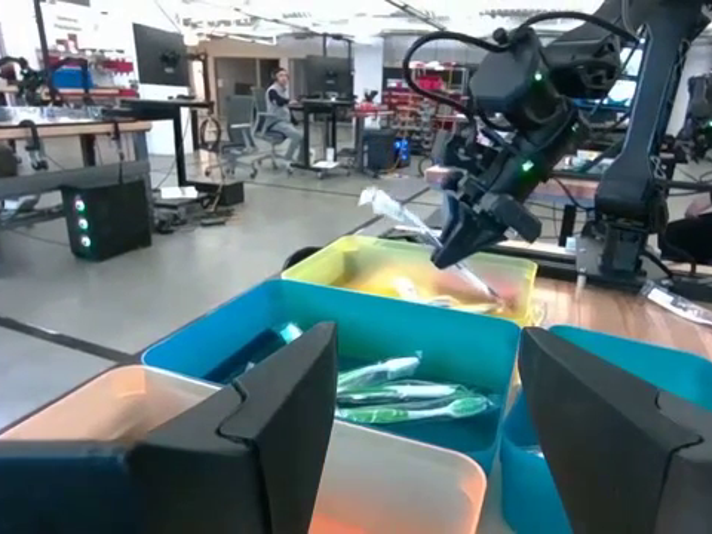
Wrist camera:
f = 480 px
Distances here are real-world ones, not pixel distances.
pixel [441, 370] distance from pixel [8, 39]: 4.67 m
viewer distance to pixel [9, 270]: 3.11 m
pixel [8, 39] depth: 3.79 m
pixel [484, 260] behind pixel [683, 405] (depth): 0.55 m
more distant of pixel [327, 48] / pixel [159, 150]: Pixel [327, 48]
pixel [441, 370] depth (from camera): 0.44 m
